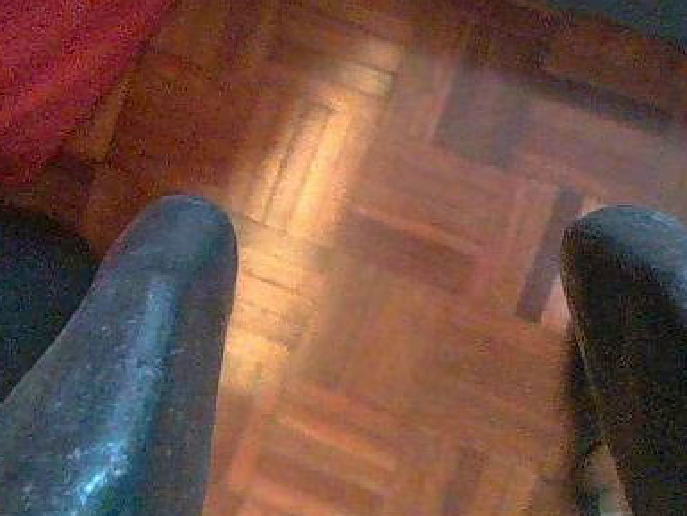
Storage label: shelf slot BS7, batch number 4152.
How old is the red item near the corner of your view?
I can't tell its age from a photo.
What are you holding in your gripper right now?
Nothing, the gripper is empty.
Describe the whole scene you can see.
I'm looking at a brown wooden floor made of small strips laid in alternating directions, with a bright patch of light shining on it. Two dark, rounded gripper fingers reach in from the left and right. Something red is in the top left corner, and there are dark areas at the left edge and top right.
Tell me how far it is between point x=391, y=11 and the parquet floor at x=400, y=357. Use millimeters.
Estimated: 327 mm.
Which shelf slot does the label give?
Shelf slot BS7.
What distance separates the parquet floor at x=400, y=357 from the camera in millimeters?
Close to 679 mm.
